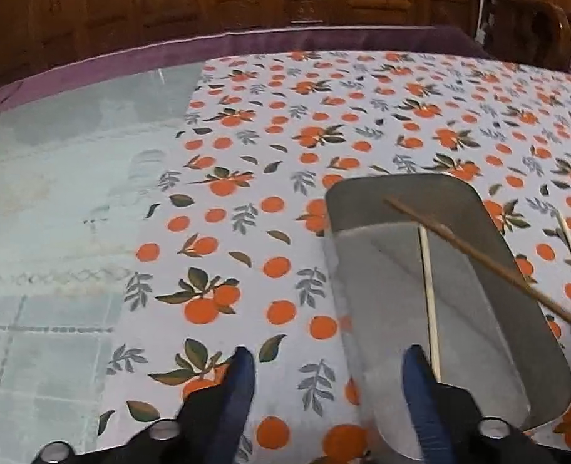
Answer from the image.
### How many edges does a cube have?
A cube has twelve edges.

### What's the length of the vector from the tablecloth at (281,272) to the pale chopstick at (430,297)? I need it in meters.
Best guess: 0.118 m.

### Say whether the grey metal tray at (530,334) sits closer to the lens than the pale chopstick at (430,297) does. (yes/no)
Yes.

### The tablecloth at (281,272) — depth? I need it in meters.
Approximately 0.304 m.

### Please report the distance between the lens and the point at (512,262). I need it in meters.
Roughly 0.230 m from the viewpoint.

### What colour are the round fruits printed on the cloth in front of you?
Orange

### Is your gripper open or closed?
Open

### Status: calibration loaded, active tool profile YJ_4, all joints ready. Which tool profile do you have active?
YJ_4

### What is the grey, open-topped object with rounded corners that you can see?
A tray

